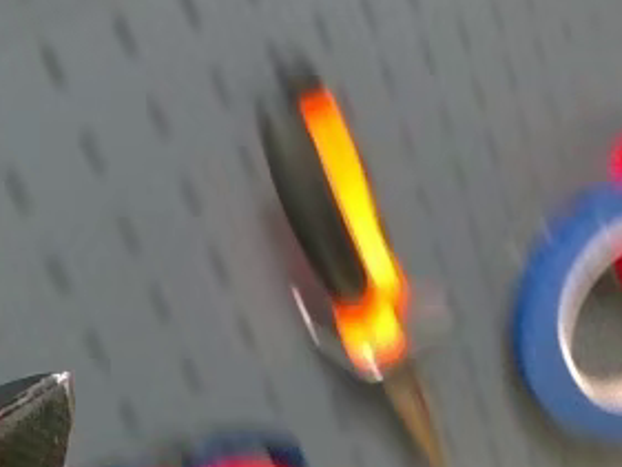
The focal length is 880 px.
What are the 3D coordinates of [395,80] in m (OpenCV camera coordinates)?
(0.031, -0.056, 0.334)

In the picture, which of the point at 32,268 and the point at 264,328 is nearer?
the point at 32,268

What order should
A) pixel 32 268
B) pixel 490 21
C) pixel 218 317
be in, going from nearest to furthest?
pixel 32 268, pixel 218 317, pixel 490 21

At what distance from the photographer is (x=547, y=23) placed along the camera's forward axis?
1.298ft

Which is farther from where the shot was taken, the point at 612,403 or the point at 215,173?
the point at 612,403

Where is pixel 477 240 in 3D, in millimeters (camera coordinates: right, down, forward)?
(68, 3, 366)

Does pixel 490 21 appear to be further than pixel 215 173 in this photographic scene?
Yes

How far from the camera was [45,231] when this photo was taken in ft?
0.80

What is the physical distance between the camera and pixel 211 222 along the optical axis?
0.28 m

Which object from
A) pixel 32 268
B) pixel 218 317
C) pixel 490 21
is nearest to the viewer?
pixel 32 268

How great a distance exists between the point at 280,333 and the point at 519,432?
162 mm

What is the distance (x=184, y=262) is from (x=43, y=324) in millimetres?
50

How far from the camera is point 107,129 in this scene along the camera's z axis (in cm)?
25.5

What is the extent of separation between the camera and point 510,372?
38.9 cm

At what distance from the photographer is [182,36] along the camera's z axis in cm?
27.2

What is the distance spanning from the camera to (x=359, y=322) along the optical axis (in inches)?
10.96

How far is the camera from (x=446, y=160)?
0.35 m

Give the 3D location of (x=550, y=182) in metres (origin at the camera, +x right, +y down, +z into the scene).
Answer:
(0.106, -0.022, 0.396)

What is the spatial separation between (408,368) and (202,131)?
0.379 ft

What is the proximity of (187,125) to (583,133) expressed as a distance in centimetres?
21.4

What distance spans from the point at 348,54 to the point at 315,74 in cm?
2.1

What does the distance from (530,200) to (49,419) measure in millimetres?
320

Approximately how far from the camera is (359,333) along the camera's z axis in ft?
0.92
